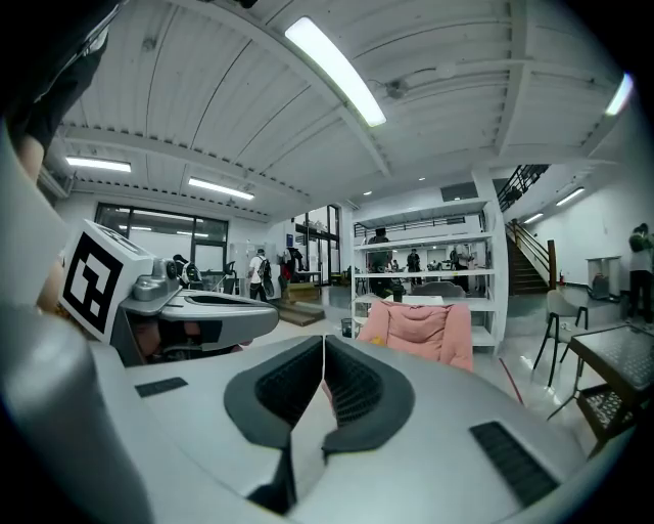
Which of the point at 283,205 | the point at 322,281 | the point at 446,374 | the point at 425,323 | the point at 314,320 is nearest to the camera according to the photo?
the point at 446,374

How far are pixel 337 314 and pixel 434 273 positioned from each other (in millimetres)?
2124

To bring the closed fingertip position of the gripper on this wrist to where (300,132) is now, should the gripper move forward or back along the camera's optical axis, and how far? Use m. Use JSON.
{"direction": "forward", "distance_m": 1.620}

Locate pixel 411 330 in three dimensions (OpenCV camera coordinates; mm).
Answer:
(550, 441, 869)

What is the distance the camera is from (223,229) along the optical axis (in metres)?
4.05

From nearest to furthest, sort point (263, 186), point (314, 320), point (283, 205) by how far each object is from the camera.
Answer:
point (263, 186) → point (314, 320) → point (283, 205)

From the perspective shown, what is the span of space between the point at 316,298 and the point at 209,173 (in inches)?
152.24

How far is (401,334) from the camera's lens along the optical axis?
2.967ft

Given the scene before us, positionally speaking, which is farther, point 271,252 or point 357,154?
point 271,252

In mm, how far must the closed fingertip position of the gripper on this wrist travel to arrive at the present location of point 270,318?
45

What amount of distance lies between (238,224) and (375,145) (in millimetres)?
4088

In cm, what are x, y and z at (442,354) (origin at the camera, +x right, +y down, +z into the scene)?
(66.3, 52.7, 66.8)

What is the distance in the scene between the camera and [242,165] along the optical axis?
226.1 centimetres

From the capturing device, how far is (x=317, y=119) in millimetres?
1519

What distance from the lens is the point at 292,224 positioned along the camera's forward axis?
558.3 centimetres

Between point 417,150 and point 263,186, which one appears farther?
point 263,186

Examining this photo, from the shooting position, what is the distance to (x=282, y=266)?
16.186 feet

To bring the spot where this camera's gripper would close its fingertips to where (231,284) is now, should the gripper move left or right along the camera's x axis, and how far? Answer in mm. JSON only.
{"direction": "left", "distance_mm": 1160}

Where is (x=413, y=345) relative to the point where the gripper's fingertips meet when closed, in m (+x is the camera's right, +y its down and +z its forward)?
(0.565, 0.482, 0.727)

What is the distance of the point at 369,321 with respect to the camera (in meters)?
0.99

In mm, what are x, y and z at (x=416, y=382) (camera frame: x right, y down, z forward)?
(39, 52, 51)

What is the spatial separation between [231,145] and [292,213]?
8.532 feet

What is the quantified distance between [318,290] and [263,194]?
9.589ft

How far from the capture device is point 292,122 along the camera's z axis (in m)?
1.54

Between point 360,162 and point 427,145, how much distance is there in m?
1.15

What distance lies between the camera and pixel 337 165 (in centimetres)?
251.4

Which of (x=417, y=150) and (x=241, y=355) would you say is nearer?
(x=241, y=355)
